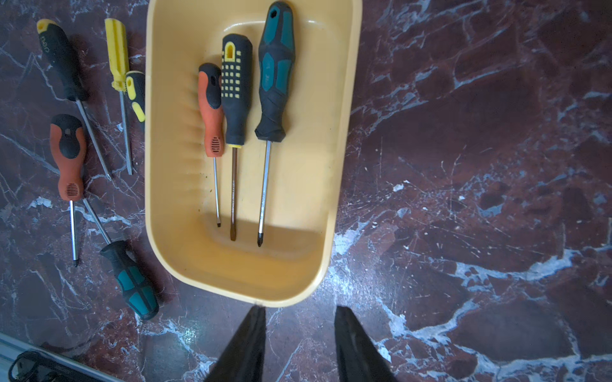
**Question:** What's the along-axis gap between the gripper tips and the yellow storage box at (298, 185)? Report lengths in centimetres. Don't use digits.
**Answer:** fourteen centimetres

